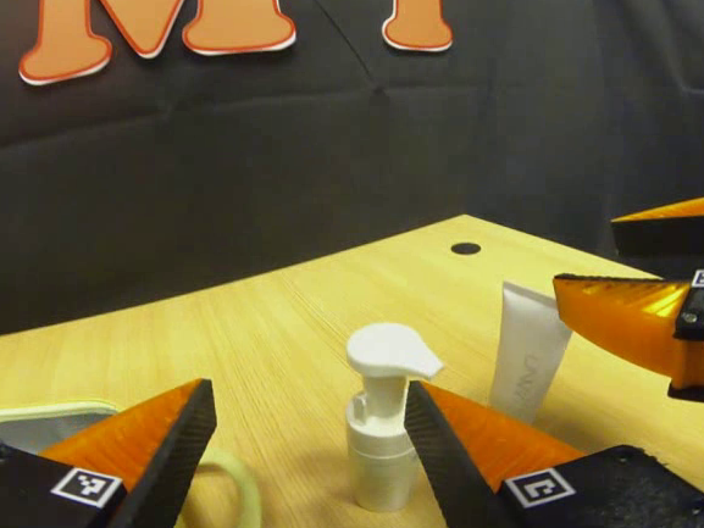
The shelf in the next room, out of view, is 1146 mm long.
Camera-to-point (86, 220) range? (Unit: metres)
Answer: 0.441 metres
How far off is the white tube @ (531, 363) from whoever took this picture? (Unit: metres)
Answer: 0.234 metres
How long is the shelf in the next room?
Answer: 1146 mm
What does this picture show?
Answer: A light wooden table holds a white pump bottle and a white tube, with orange and black gripper fingers in the foreground and a dark cloth with orange letters behind.
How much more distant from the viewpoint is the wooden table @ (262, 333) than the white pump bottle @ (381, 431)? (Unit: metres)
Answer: 0.284 metres
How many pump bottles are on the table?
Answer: There is one pump bottle on the table.
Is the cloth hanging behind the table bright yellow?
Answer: No, the cloth behind the table is black.
